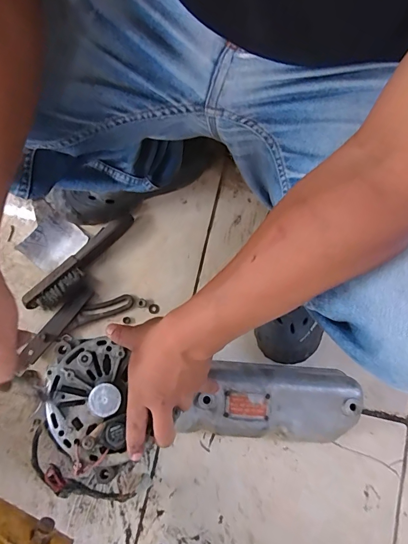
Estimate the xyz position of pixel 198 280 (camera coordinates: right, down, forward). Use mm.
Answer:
(-10, 15, 686)

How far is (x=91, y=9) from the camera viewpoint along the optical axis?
33.7cm

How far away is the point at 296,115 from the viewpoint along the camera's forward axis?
35.2 centimetres

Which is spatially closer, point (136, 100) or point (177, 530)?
point (136, 100)

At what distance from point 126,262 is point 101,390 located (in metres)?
0.319

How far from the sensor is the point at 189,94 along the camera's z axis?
381mm

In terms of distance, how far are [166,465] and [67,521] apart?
0.587 feet

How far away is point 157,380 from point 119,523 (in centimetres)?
40.3

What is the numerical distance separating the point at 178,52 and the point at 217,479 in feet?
2.013

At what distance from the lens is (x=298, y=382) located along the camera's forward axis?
22.82 inches

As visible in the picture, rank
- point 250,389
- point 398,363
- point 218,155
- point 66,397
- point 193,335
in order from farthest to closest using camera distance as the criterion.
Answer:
1. point 218,155
2. point 250,389
3. point 66,397
4. point 193,335
5. point 398,363

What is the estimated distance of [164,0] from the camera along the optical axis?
0.348 m

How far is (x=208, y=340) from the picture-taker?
1.051ft

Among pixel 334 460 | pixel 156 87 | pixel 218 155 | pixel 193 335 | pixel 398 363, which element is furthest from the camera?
pixel 218 155

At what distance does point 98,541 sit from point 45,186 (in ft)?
1.834

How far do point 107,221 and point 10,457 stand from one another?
42.5 cm

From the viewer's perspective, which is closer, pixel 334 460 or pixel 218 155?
pixel 334 460

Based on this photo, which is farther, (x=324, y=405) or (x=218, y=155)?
(x=218, y=155)

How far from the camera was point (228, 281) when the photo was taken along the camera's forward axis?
290mm

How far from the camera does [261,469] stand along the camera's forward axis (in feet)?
2.050

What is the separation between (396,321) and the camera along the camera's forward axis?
243 mm

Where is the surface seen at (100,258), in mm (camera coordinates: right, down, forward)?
(-190, -24, 692)

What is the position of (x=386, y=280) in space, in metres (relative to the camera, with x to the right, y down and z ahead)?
(0.123, 0.006, 0.254)
